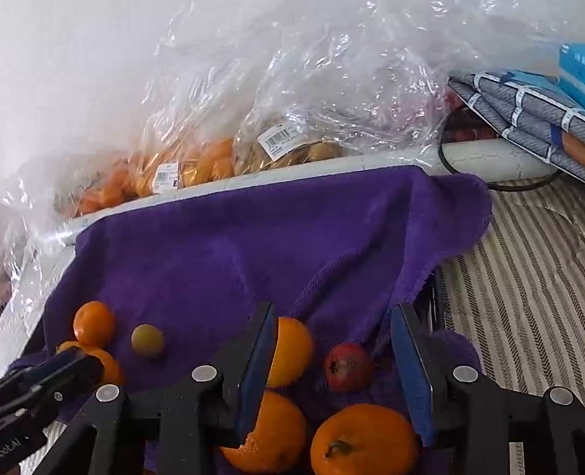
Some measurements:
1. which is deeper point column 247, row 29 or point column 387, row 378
Point column 247, row 29
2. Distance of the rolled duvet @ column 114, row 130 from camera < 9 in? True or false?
No rolled duvet in this image
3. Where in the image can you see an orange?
column 290, row 357
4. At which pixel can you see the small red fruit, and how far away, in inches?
column 348, row 366, 5.6 in
